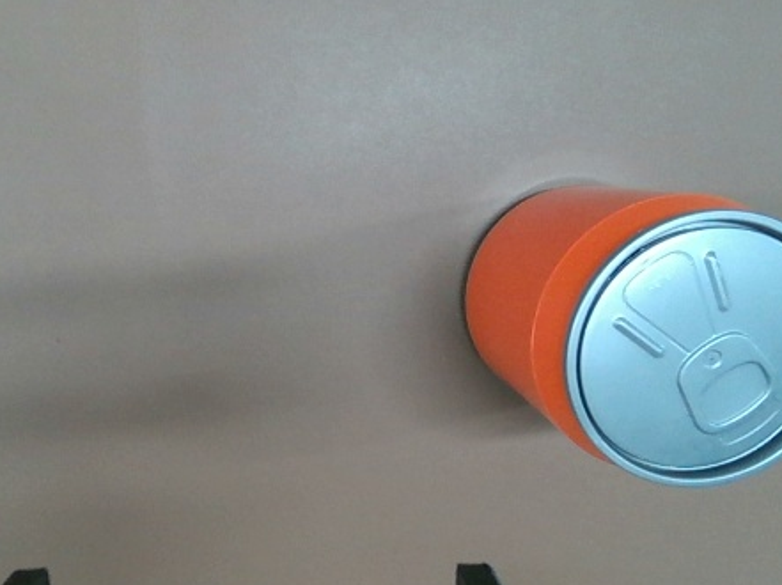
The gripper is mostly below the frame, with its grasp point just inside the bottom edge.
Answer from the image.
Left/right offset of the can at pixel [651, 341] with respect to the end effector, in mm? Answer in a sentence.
The side offset from the fingertips to the can at pixel [651, 341] works out to 213 mm to the right.
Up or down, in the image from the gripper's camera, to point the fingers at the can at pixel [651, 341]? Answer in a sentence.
To point straight at the can at pixel [651, 341], the robot's hand shifts in its camera picture up.
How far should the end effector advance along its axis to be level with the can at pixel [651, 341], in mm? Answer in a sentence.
Measured along the approach axis, the fingertips are short of the can at pixel [651, 341] by 228 mm.
